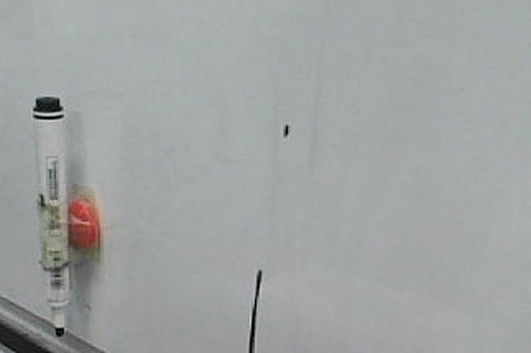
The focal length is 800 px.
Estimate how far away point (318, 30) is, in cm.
29.7
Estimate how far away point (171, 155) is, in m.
0.375
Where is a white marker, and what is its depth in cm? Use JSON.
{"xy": [53, 201], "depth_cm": 42.2}
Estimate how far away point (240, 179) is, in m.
0.346
